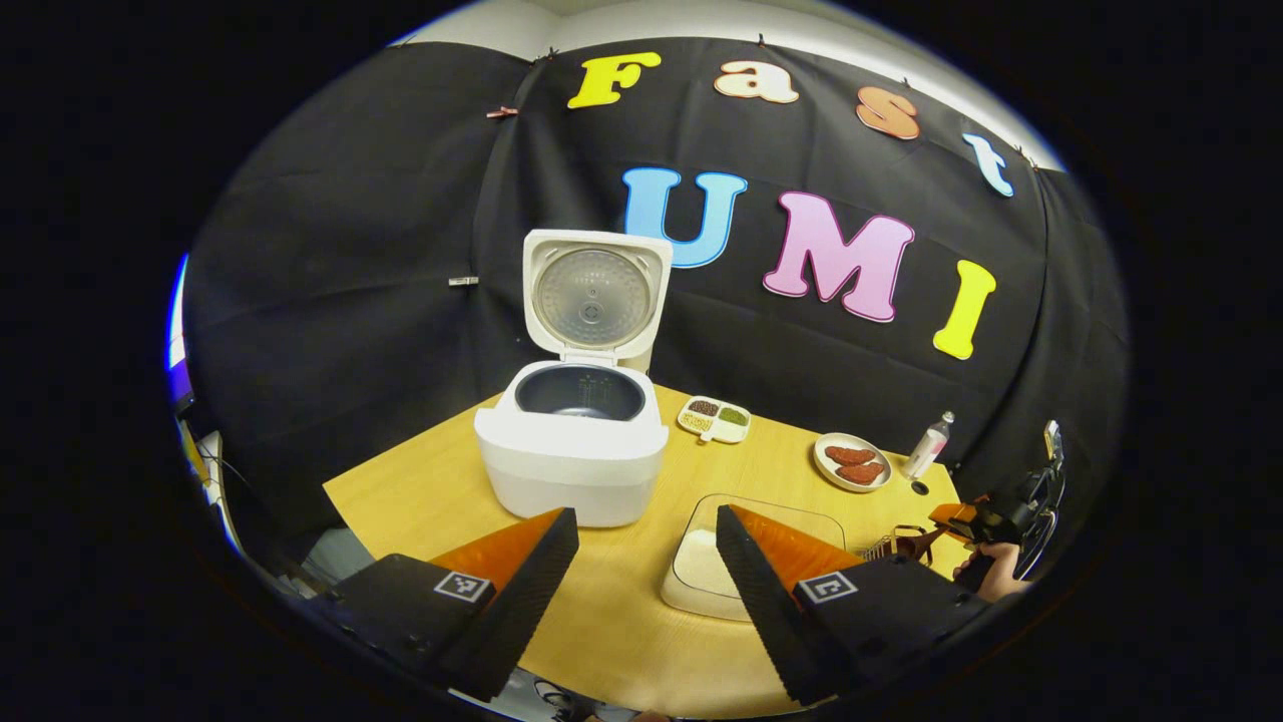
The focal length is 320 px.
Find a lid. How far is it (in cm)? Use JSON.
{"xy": [594, 272], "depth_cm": 49.7}
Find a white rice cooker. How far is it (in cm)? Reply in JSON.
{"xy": [572, 432], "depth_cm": 34.2}
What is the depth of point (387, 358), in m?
0.749
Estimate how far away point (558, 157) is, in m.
0.758
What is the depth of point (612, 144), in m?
0.708
